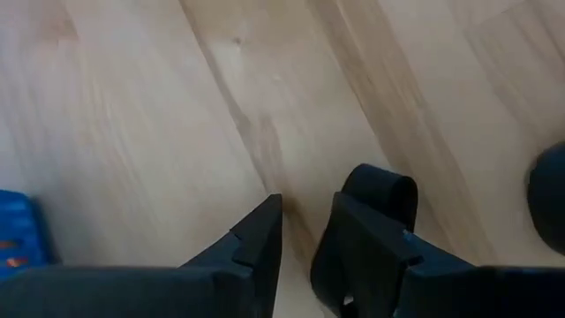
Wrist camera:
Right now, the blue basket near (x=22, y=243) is 114 mm from the gripper tips.
